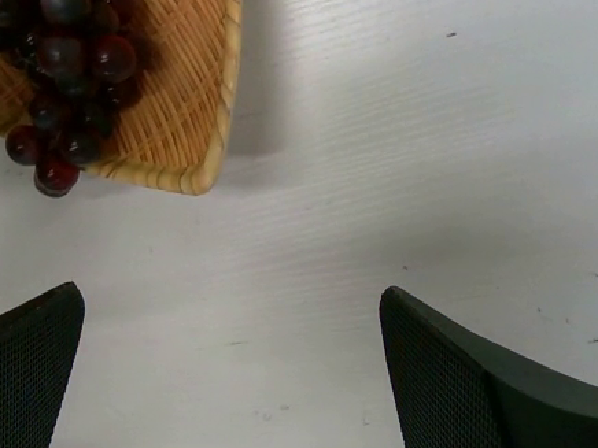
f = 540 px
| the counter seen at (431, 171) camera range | 27.6 centimetres |
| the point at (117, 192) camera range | 31.2 centimetres |
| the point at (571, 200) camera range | 26.8 centimetres |
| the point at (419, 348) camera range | 11.8 centimetres |
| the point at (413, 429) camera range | 12.2 centimetres |
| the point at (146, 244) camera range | 32.0 centimetres |
